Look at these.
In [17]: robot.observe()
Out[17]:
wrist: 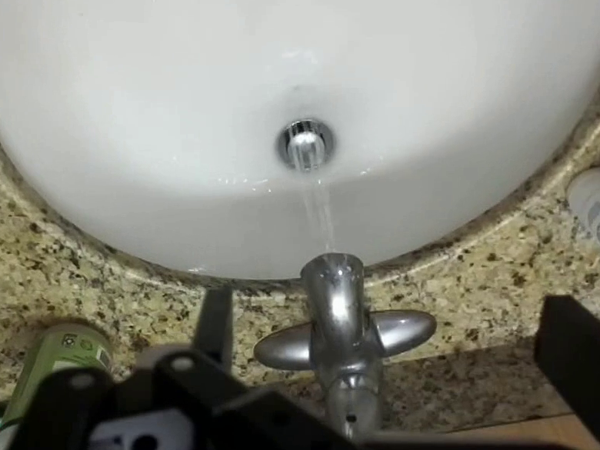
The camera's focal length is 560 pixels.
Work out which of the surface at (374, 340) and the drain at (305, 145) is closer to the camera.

the drain at (305, 145)

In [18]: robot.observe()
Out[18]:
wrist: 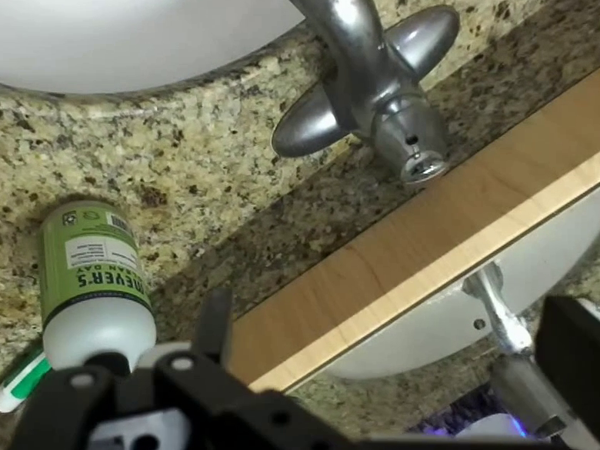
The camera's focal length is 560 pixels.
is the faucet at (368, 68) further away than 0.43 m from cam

nope

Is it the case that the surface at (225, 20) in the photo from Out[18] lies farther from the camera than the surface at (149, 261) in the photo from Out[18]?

nope

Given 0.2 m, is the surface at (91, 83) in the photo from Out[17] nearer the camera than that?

nope

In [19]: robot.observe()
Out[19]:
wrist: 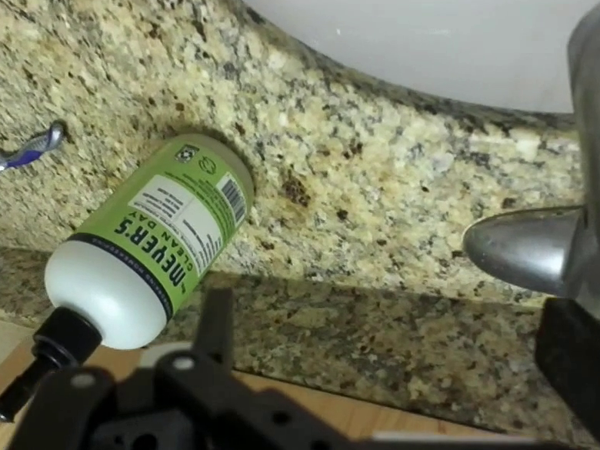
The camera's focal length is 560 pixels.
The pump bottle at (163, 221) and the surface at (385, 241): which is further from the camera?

the surface at (385, 241)

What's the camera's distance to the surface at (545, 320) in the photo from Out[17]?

0.157 m

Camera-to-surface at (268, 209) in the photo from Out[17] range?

0.441 m

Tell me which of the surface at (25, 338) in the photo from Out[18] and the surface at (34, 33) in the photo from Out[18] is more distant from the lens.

the surface at (25, 338) in the photo from Out[18]

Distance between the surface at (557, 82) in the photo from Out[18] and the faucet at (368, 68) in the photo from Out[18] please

0.152 m

